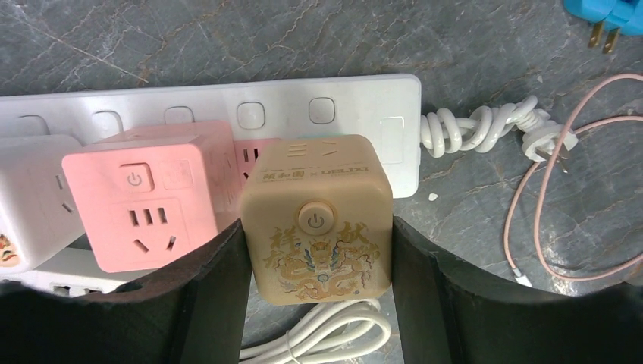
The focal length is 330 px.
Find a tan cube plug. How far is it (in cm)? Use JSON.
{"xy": [315, 195], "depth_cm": 11.5}
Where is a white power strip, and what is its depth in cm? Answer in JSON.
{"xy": [367, 105], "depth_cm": 19.7}
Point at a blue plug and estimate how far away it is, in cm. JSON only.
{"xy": [622, 17], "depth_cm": 20.6}
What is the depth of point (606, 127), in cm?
24.4
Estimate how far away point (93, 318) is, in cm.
4.5
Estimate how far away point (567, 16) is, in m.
0.218
